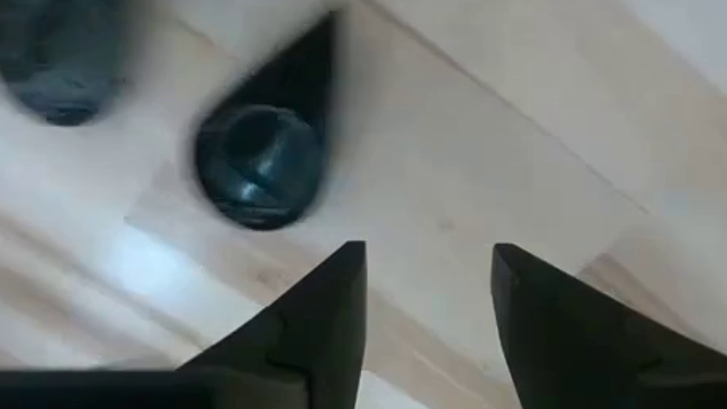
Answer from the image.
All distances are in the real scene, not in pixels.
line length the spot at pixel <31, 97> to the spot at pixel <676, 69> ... 8.6 in
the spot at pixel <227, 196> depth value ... 7.7 in
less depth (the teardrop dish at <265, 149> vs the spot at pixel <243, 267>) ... the teardrop dish at <265, 149>
